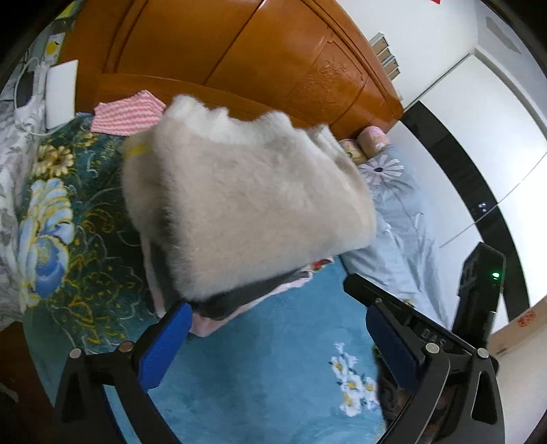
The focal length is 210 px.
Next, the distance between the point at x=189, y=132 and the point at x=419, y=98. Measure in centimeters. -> 210.5
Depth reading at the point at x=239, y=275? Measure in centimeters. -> 13.7
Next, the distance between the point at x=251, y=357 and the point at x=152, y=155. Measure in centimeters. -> 32.6
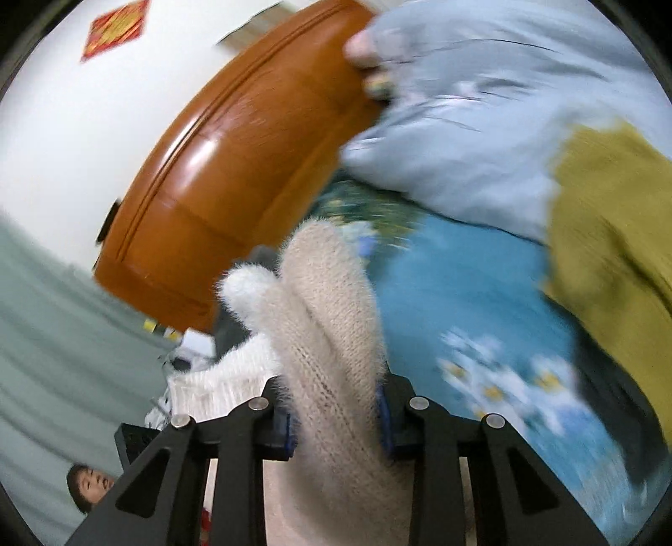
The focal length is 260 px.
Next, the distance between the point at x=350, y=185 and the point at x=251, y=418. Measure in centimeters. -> 79.2
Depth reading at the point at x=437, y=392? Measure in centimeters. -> 30.9
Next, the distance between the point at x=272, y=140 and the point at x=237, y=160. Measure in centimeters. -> 14.2
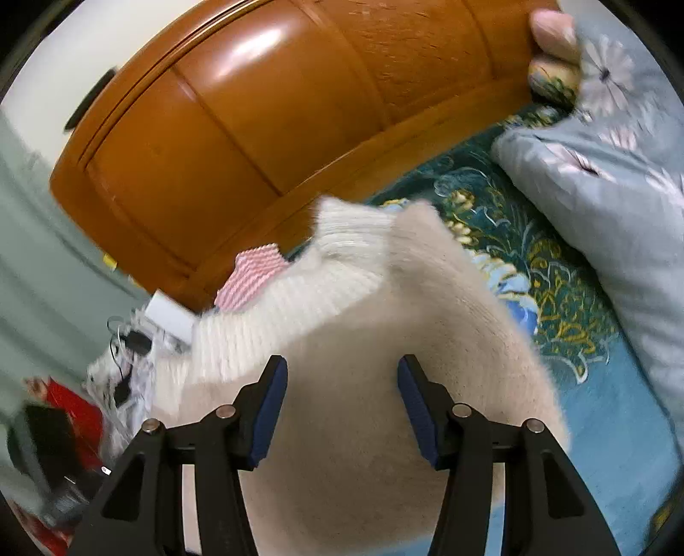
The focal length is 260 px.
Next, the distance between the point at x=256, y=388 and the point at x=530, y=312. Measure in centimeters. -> 33.4
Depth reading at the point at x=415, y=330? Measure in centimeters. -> 12.3
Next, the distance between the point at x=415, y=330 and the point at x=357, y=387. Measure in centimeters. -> 4.0
